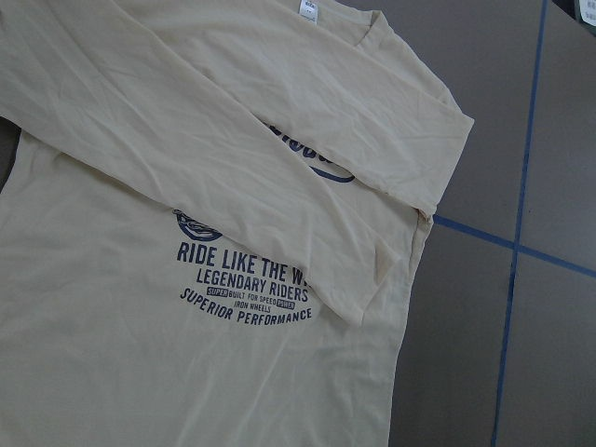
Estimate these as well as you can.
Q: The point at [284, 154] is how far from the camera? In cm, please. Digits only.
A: 42.5
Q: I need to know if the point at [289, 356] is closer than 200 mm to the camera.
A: no
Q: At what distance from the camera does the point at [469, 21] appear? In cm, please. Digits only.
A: 57.7
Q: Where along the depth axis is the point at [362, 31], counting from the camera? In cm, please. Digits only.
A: 48.5
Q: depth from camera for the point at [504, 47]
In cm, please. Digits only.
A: 61.2
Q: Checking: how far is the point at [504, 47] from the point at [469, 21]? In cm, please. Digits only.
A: 7.5
